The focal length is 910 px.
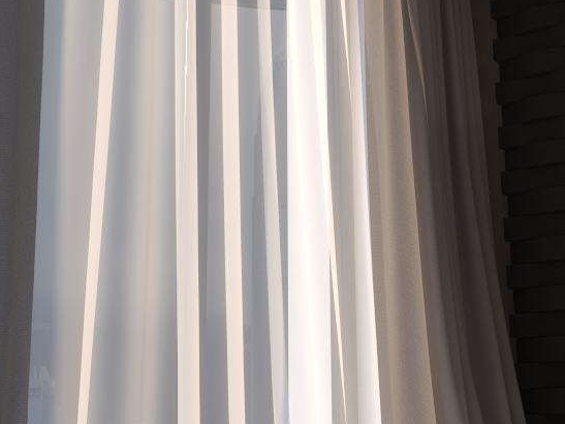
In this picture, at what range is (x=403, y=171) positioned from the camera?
319 centimetres

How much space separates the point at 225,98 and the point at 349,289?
0.86m

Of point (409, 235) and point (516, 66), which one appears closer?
point (409, 235)

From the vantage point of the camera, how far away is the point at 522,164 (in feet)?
12.3

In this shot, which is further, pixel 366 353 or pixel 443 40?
pixel 443 40

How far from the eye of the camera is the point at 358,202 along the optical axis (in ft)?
9.84

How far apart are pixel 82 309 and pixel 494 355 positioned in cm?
195

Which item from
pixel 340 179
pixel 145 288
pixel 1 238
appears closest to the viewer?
pixel 1 238

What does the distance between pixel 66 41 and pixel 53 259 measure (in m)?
0.47

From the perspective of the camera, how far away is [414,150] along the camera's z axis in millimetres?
3269

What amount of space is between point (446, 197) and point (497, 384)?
0.73 m

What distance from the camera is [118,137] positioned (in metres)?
2.12

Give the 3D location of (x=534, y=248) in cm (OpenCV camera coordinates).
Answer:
(103, 15, 365)

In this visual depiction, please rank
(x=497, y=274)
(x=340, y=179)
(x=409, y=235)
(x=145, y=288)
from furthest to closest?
(x=497, y=274)
(x=409, y=235)
(x=340, y=179)
(x=145, y=288)

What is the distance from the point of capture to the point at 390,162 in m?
3.20

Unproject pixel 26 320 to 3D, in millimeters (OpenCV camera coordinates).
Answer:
(-455, 191, 1724)

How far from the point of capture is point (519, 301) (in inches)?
146

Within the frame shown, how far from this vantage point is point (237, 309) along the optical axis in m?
2.31

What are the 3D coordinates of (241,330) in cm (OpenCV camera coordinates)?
(-10, 29, 231)

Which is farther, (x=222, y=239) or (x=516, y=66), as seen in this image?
(x=516, y=66)

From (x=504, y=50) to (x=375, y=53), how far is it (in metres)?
0.96

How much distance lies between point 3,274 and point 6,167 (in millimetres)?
193

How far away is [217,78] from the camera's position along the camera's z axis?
2369 millimetres
